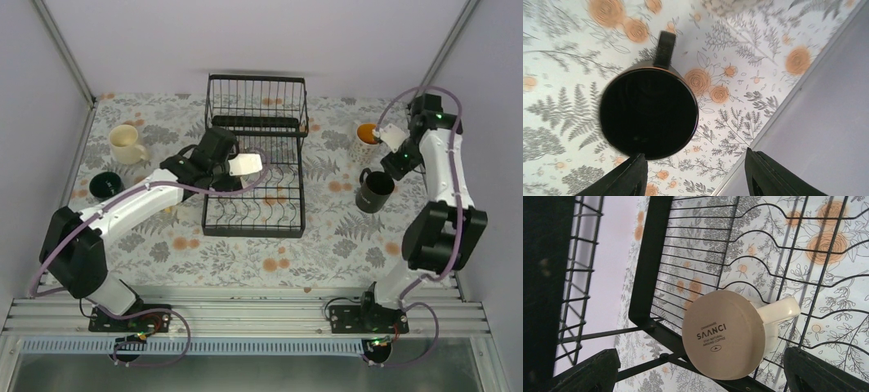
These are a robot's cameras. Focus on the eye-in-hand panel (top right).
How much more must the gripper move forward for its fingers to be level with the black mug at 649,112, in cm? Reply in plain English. Along where the gripper points, the separation between its tips and the black mug at 649,112 is 13.3cm.
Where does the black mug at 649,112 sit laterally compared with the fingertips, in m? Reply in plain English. The off-center distance of the black mug at 649,112 from the gripper centerline is 0.070m left.
